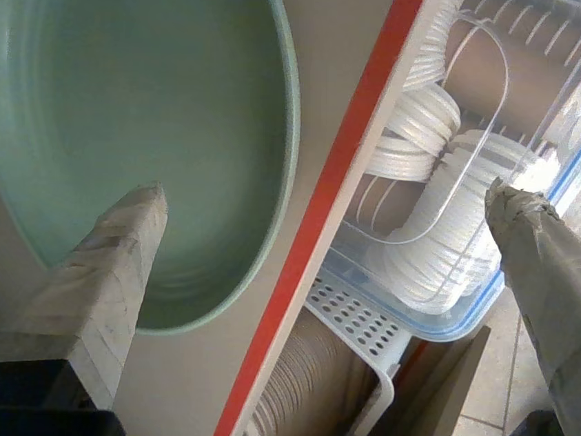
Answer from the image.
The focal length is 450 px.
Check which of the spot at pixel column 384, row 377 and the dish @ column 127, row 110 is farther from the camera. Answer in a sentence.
Of the two, the spot at pixel column 384, row 377 and the dish @ column 127, row 110, the farther is the spot at pixel column 384, row 377.
